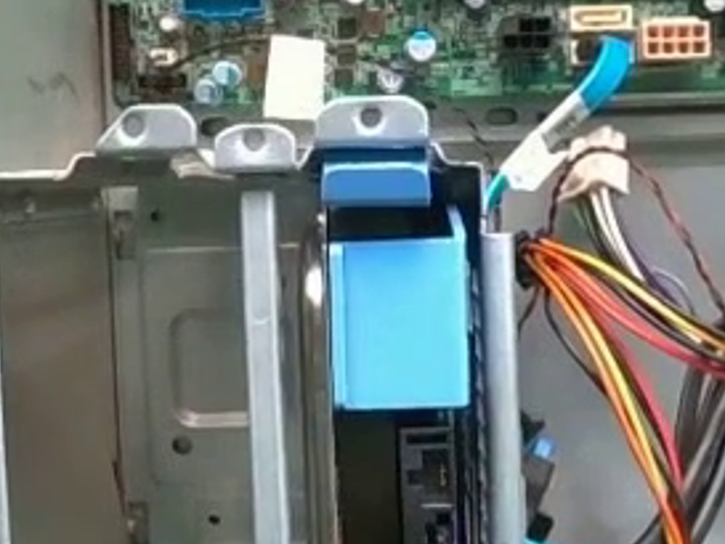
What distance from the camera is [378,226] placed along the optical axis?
0.163 m

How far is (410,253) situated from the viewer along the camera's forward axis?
16.1 cm

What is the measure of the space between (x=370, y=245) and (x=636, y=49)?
158 mm

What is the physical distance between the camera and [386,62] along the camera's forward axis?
0.296 metres

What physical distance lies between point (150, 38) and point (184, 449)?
12.3cm

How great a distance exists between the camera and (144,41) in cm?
29.9

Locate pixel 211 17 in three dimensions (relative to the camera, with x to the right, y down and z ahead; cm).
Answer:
(-4.2, -7.2, 29.3)

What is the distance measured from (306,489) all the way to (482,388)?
1.28 inches

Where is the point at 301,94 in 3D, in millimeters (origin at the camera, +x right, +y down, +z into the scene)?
(-14, -42, 244)

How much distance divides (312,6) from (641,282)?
0.393 ft

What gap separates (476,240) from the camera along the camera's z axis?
6.66 inches

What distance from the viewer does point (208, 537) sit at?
324 mm

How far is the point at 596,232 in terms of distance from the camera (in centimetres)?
29.4

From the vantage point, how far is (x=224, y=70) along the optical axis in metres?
0.290

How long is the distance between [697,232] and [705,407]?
0.069m

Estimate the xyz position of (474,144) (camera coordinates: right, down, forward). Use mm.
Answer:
(33, -37, 306)

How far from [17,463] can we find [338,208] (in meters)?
0.107

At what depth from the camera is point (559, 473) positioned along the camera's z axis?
0.321 meters
